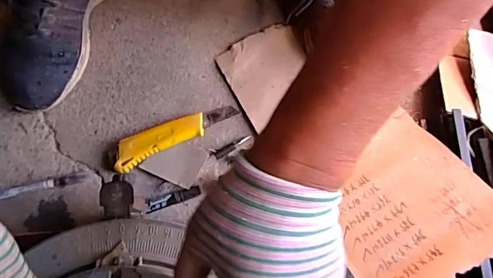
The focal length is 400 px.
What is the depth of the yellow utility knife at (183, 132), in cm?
52.3
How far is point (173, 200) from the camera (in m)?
0.49
